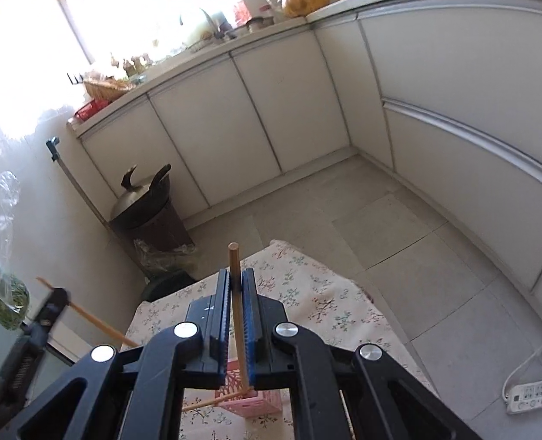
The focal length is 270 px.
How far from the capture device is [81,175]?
943 millimetres

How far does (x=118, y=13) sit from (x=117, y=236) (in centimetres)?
148.3

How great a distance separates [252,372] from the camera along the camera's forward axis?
6.9cm

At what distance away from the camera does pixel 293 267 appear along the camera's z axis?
602 mm

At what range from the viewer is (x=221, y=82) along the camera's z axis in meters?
1.045

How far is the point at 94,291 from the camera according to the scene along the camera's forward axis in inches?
30.40

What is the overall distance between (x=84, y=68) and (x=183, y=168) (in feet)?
3.523

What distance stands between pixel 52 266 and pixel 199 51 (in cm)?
131.0

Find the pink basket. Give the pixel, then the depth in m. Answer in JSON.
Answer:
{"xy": [259, 405], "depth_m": 0.322}

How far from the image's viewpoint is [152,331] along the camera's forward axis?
0.567m

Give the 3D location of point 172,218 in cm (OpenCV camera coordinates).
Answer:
(-43.0, -0.7, 111.9)

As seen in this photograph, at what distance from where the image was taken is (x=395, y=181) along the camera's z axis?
112.9 centimetres

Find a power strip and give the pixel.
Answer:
(537, 392)

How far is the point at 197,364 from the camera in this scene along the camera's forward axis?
0.068 metres

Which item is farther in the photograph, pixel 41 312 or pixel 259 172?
pixel 259 172

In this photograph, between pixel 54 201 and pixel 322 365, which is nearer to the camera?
pixel 322 365

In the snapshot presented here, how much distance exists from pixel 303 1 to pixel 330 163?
2.753 feet

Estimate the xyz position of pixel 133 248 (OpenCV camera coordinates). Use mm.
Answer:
(-570, 123, 1009)

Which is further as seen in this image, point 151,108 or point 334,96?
point 334,96
